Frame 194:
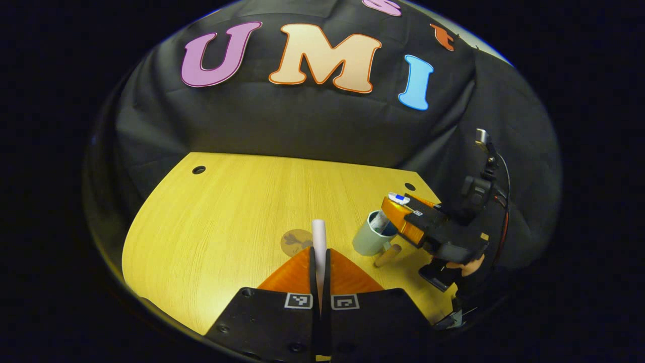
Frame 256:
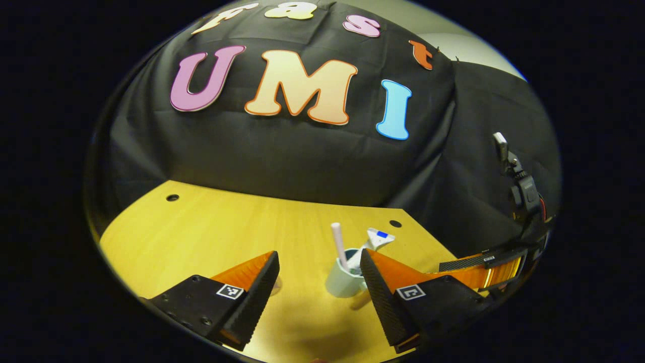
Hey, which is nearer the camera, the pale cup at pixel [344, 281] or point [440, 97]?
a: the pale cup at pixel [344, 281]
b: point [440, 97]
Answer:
a: the pale cup at pixel [344, 281]
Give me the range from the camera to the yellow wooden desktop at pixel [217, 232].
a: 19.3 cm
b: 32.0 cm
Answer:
b: 32.0 cm
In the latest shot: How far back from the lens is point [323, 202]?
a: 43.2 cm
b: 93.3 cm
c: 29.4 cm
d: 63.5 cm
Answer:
d: 63.5 cm
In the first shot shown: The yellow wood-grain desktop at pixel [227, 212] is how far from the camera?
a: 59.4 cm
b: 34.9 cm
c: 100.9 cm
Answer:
b: 34.9 cm
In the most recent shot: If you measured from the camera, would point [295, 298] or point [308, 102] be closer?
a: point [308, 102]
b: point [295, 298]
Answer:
b: point [295, 298]
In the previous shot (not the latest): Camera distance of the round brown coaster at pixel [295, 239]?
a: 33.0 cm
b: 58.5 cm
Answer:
a: 33.0 cm
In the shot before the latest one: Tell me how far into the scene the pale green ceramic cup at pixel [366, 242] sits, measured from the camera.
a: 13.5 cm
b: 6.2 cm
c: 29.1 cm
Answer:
c: 29.1 cm
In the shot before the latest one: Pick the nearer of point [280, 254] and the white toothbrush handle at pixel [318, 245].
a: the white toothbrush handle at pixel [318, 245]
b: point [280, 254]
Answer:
a: the white toothbrush handle at pixel [318, 245]
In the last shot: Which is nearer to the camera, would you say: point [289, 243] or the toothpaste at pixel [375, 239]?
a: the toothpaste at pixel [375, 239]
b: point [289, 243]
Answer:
a: the toothpaste at pixel [375, 239]
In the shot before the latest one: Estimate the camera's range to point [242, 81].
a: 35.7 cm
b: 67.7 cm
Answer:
a: 35.7 cm
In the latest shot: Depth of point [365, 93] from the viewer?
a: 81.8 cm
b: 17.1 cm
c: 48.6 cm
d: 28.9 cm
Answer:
c: 48.6 cm
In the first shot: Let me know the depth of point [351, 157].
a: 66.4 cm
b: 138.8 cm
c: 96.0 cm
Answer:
a: 66.4 cm
